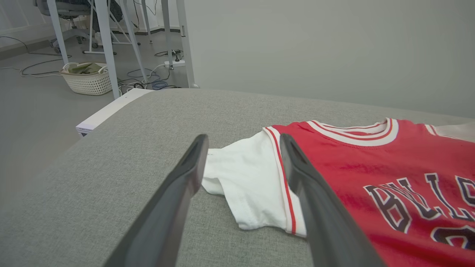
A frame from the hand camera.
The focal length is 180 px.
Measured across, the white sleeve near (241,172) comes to 0.09 m.
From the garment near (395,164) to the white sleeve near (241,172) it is 0.20 m.
